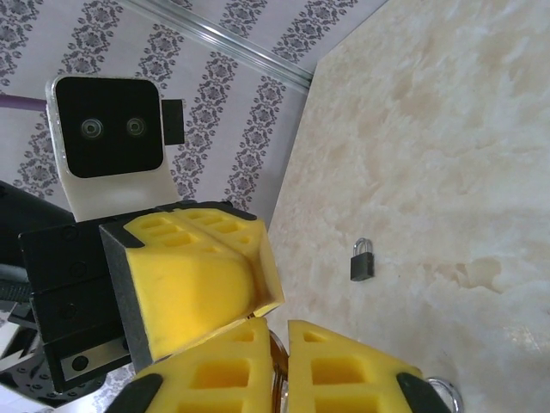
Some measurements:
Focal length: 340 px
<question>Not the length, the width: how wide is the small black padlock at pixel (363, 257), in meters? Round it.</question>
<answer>0.03 meters</answer>
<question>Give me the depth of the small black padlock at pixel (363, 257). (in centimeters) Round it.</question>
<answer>40 centimeters</answer>
